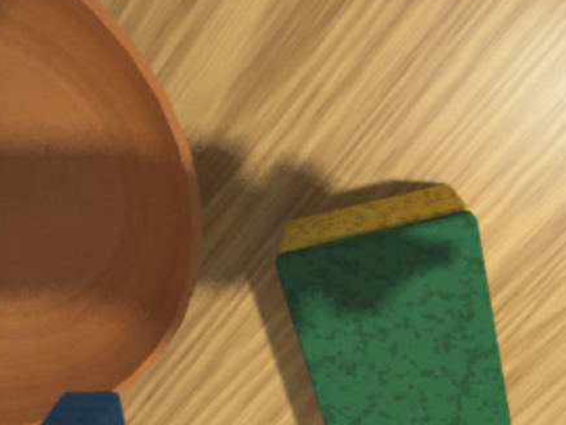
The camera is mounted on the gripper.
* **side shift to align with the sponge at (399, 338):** right by 9 millimeters
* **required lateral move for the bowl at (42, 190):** left
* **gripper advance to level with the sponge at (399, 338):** 70 millimeters
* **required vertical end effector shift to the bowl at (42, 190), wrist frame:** up by 9 millimeters
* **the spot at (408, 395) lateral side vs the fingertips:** right
